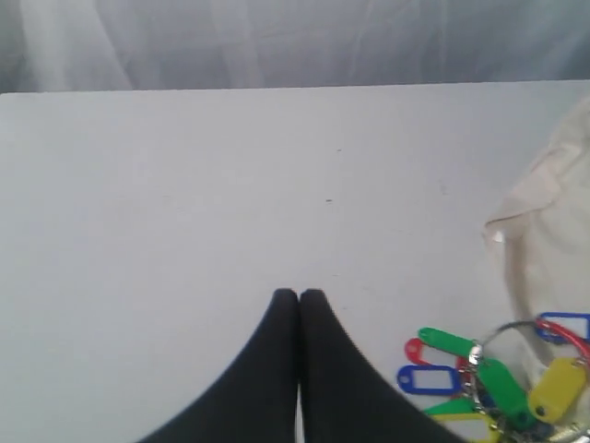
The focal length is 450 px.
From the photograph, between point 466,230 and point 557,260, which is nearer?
point 557,260

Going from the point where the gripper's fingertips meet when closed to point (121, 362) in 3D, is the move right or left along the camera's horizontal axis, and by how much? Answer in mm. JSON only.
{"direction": "left", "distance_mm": 143}

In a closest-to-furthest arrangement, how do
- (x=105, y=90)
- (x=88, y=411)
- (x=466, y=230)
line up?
1. (x=88, y=411)
2. (x=466, y=230)
3. (x=105, y=90)

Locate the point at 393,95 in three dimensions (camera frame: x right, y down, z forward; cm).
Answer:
(14.8, -15.7, 67.6)

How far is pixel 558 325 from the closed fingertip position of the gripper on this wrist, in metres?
0.282

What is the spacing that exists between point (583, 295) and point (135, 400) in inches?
13.44

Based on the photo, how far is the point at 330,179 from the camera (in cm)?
54.1

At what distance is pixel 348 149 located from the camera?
1.917 feet

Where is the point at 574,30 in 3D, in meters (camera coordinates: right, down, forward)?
(0.419, -0.253, 0.682)

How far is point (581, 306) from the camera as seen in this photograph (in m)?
0.328

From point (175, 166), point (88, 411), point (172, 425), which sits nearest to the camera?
point (172, 425)

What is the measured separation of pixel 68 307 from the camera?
0.423 m

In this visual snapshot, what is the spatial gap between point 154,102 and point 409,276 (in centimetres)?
49.6

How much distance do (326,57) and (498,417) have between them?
58.6cm

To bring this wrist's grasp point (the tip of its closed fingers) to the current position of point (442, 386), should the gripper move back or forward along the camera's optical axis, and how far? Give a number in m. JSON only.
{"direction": "forward", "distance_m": 0.216}

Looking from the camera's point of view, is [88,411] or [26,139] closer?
[88,411]

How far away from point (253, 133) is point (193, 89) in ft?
0.578

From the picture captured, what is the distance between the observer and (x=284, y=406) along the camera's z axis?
68 mm

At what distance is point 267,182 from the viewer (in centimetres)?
54.6

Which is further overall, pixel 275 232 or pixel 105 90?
pixel 105 90

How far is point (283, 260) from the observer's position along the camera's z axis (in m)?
0.449

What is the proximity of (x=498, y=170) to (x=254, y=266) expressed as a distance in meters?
0.304

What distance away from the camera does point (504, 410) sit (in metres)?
0.311

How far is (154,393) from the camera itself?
0.355 m

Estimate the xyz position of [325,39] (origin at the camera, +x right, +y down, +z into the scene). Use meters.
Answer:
(0.052, -0.258, 0.726)

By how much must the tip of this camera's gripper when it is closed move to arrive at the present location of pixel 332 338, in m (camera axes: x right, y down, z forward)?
(0.006, -0.005, -0.030)

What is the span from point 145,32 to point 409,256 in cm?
58.0
